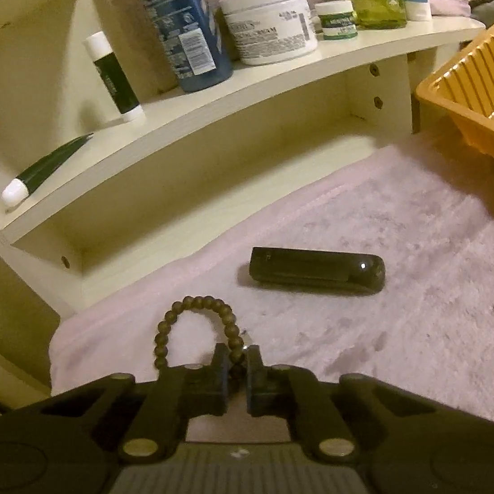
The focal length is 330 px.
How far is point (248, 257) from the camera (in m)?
0.215
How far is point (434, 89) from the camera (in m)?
0.204
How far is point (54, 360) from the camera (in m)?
0.205
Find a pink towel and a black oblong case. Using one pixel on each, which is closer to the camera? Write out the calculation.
Pink towel: at (427, 308), depth ≈ 15.1 cm
Black oblong case: at (317, 277), depth ≈ 17.6 cm
Comparison: 15.1 < 17.6
Closer: pink towel
